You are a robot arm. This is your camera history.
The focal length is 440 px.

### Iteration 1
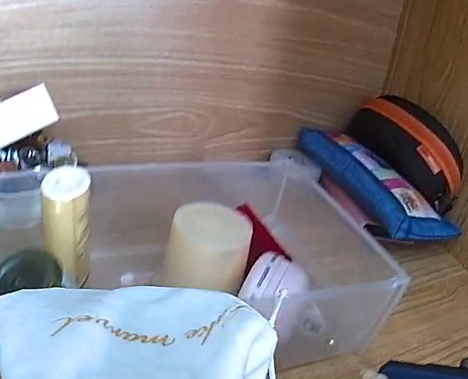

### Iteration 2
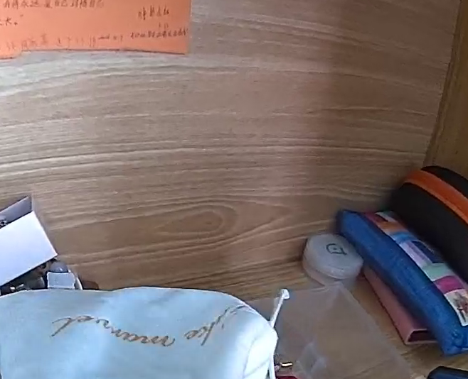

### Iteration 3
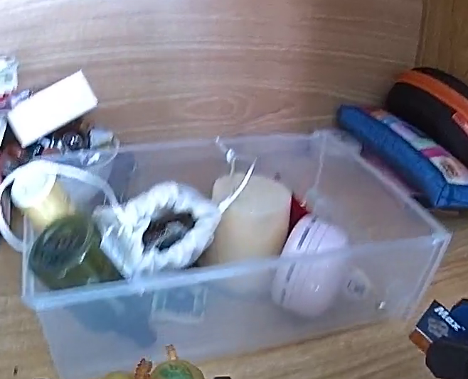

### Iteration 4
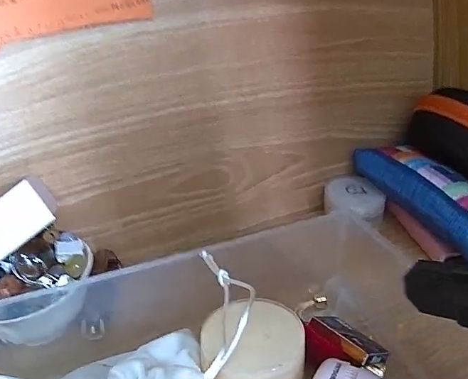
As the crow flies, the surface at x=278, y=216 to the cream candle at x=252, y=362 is 0.258 m.
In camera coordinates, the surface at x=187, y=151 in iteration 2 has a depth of 0.356 m.
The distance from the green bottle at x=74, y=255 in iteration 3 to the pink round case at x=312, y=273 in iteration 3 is 0.126 m.
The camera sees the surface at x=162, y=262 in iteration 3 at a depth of 0.247 m.
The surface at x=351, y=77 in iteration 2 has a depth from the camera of 0.403 m.
